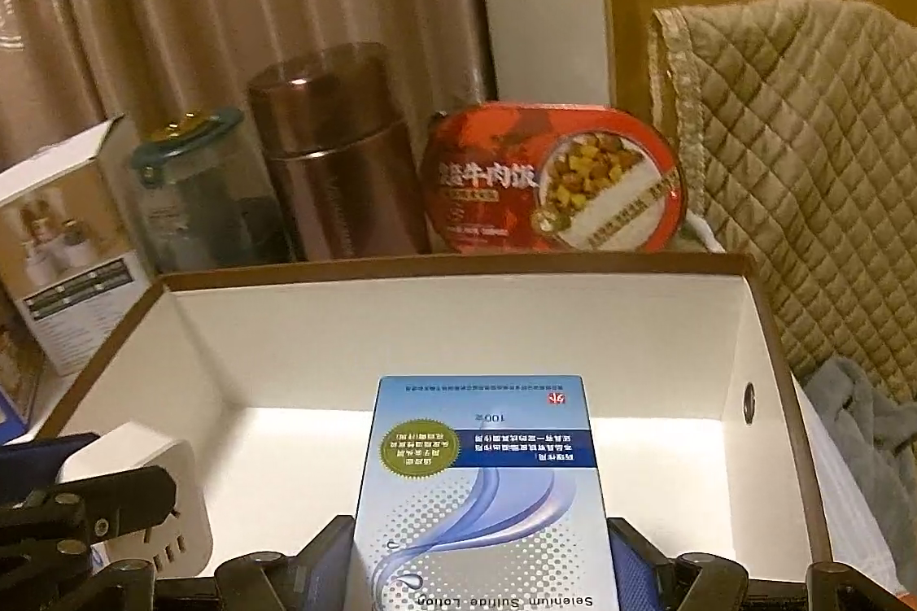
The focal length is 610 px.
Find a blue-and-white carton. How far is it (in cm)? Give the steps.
Location: (479, 586)
Edge pixels: (354, 539), (609, 544)
Span in the image = sqrt((609 - 354)^2 + (544 - 539)^2) = 255 px
True span: about 5.5 cm
Distance from the camera = focal length * true span / span in the image = 610 * 5.5 / 255 = 13.2 cm
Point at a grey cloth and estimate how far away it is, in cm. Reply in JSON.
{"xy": [854, 410], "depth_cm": 55.6}
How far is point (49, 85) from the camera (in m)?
1.048
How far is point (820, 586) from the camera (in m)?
0.076
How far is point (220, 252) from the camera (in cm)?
45.6
